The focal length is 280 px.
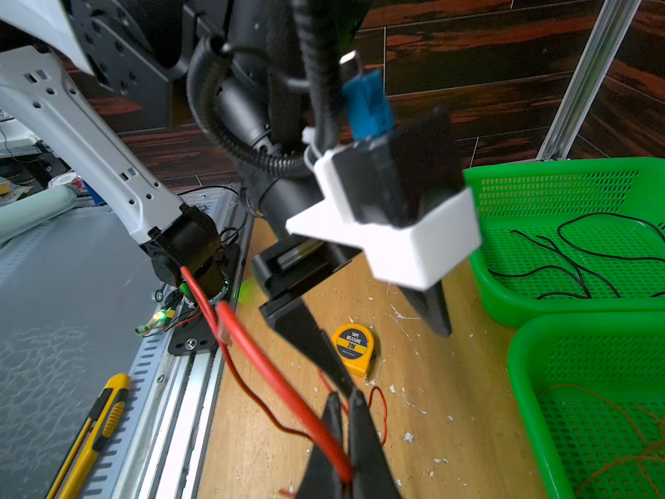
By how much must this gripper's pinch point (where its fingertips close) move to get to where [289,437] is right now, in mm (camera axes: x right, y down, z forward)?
(-52, 157, 236)

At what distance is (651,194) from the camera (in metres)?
0.434

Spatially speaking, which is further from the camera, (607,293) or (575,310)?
(607,293)

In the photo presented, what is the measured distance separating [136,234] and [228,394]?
220mm

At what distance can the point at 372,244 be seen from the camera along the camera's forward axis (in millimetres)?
94

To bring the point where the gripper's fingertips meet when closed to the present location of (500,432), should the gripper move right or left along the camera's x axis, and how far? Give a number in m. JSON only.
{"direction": "right", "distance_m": 0.184}

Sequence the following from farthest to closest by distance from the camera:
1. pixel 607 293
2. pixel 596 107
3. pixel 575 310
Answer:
pixel 596 107 > pixel 607 293 > pixel 575 310

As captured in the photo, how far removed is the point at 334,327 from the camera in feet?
1.367

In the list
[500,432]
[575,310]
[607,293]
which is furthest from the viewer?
[607,293]

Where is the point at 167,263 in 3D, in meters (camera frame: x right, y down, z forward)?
(-0.211, 0.016, 0.366)

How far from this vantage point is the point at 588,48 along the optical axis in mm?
528

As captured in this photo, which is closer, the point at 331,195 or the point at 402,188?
the point at 402,188

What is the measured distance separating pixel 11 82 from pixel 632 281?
76.3 centimetres

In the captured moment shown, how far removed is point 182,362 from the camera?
1.339 ft

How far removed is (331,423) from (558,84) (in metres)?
0.798

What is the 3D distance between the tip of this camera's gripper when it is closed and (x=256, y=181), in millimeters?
128

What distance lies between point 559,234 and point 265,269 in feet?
1.732

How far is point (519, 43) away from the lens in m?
0.527

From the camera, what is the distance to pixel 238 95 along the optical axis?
168 millimetres

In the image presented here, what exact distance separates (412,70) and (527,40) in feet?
0.734

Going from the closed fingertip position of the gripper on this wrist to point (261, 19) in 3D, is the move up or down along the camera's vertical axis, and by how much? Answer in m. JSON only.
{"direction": "up", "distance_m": 0.141}

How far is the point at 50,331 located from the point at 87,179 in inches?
11.98

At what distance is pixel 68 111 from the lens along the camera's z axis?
291 millimetres

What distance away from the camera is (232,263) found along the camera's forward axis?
0.512 meters

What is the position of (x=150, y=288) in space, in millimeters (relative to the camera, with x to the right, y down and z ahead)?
(-319, 64, 502)

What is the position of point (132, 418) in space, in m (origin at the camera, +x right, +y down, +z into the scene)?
(-0.252, 0.199, 0.364)

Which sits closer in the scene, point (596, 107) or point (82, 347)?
point (82, 347)
